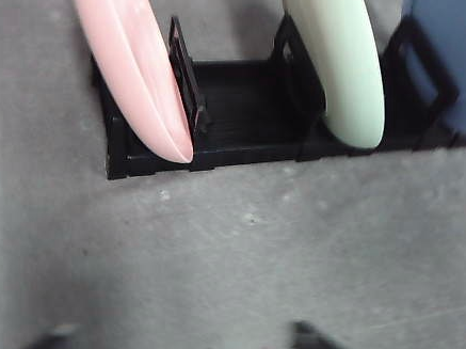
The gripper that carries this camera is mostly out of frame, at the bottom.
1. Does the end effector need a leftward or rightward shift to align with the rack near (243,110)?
Right
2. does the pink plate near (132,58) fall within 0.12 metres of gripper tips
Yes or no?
No
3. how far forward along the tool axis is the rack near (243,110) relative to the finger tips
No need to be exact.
15 inches
